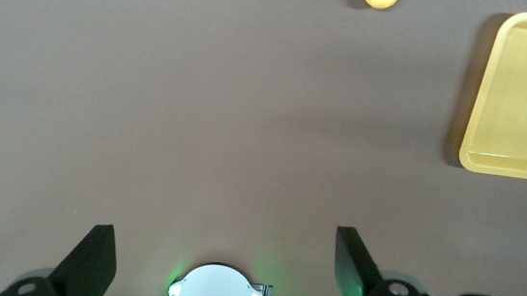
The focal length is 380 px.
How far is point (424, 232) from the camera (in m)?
0.675
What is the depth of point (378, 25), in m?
0.578
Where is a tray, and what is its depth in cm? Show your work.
Location: (510, 139)
Edges: (507, 18), (507, 175)
Apparent span = 175 − 18 = 157 px
Real span ≈ 25.6 cm
Depth = focal length × real span / apparent span = 380 × 25.6 / 157 = 62.0 cm
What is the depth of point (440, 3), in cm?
56.3
